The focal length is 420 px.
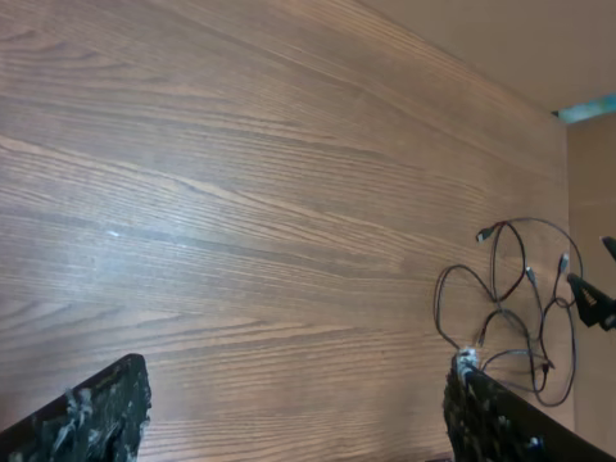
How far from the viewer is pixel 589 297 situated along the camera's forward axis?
0.672 metres

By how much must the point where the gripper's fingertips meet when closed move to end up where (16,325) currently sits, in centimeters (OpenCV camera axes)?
(-28.7, 5.9, 31.0)

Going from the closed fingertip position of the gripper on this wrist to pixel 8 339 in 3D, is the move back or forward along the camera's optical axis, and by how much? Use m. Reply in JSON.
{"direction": "forward", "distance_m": 0.305}

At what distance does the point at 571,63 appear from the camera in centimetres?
82.5

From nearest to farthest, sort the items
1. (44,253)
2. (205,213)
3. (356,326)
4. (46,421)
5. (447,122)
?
(46,421) → (44,253) → (205,213) → (356,326) → (447,122)

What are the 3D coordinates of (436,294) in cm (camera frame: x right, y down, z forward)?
(22.4, 11.1, 72.8)

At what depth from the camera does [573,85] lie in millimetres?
895

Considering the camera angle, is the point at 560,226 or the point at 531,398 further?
the point at 560,226

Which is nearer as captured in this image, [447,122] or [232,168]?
[232,168]

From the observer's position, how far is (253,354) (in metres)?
0.535

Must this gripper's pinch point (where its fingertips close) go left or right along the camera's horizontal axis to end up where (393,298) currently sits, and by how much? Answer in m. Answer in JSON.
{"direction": "right", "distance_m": 0.139}

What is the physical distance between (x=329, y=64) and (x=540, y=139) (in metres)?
0.604

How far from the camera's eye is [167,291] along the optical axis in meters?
0.486

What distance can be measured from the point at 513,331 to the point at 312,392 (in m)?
0.483

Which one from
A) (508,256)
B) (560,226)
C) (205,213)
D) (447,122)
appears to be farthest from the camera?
(560,226)

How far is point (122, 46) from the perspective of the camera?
1.607ft

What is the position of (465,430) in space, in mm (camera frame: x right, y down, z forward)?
(33, 42, 87)

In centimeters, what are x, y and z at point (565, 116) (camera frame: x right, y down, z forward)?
(64.2, -28.7, 104.1)

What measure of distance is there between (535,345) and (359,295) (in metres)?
0.481

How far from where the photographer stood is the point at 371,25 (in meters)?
0.718

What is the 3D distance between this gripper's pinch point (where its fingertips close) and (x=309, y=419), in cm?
52.3

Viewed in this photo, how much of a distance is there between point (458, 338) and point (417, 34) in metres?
0.564

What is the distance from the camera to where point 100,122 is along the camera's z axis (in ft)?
1.535

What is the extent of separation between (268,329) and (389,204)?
0.291 metres

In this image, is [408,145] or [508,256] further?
[508,256]

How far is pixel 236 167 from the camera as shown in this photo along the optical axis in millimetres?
552

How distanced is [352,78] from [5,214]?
0.516m
